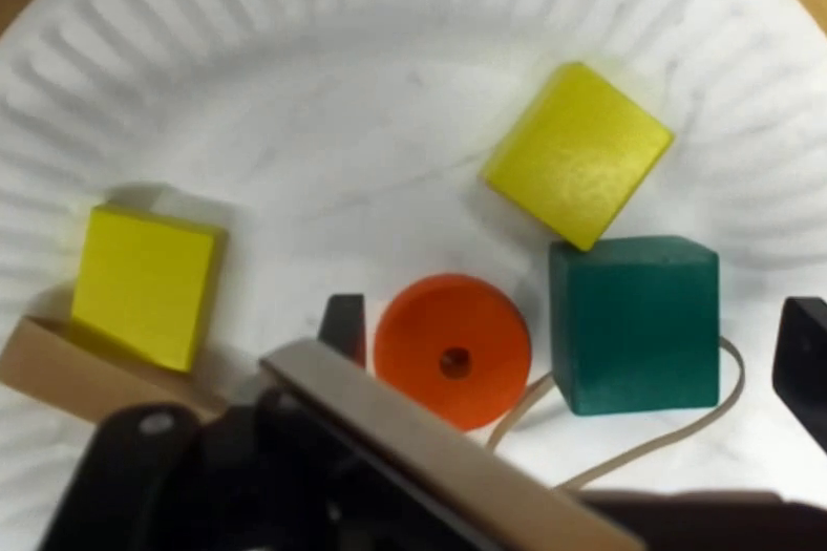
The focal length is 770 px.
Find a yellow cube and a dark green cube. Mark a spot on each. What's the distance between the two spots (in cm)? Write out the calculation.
Yellow cube: at (581, 147), depth ≈ 16.2 cm
Dark green cube: at (633, 289), depth ≈ 16.0 cm
Difference across the image ≈ 3.1 cm
Depth difference = 16.2 − 16.0 = 0.2 cm
Straight-line distance = √(difference across the image² + depth difference²) = √(3.1² + 0.2²) = 3.1 cm
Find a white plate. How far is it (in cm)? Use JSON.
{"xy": [283, 58], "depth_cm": 16.8}
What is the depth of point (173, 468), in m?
0.093
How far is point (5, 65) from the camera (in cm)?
15.4
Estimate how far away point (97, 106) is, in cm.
16.2
